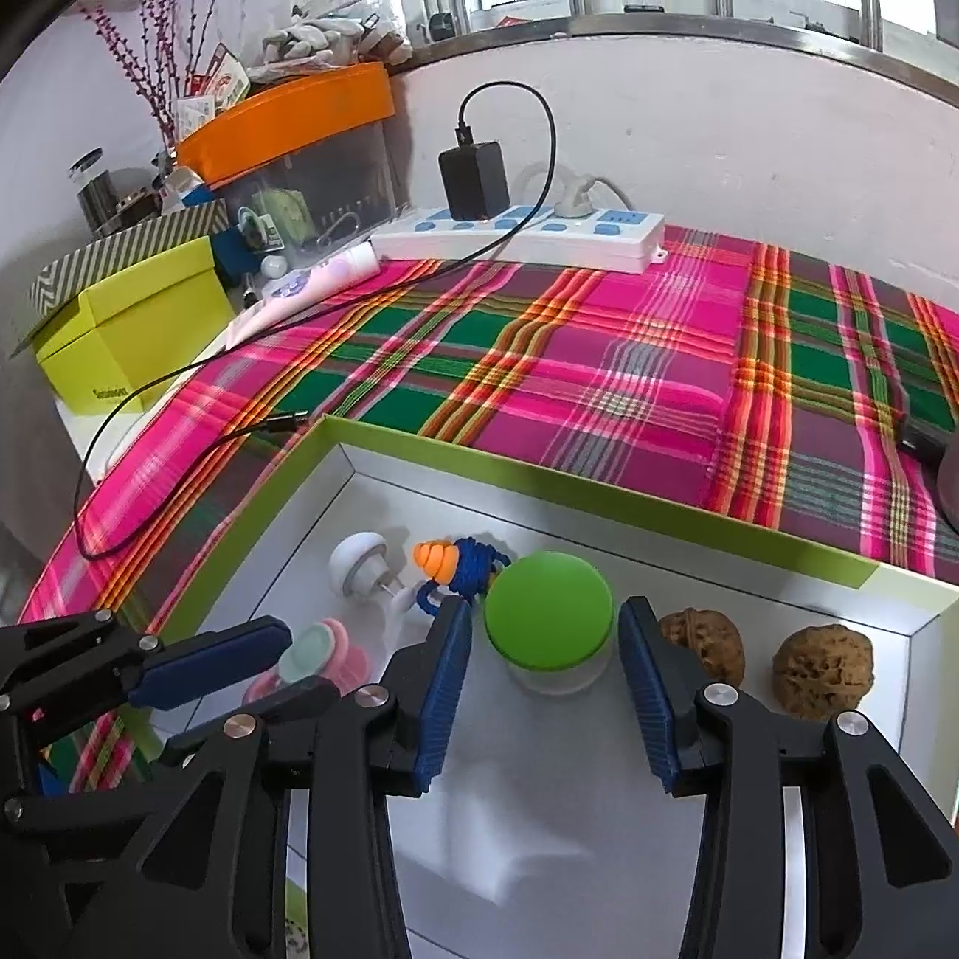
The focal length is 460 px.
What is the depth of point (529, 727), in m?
0.12
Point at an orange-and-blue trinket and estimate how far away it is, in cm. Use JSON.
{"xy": [456, 565], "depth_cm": 13.7}
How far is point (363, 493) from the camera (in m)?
0.18
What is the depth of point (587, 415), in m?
0.20
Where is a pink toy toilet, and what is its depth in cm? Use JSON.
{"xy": [323, 653], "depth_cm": 11.9}
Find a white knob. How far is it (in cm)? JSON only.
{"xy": [356, 565], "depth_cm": 13.8}
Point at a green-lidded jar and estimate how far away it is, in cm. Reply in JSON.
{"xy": [549, 617], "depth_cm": 11.1}
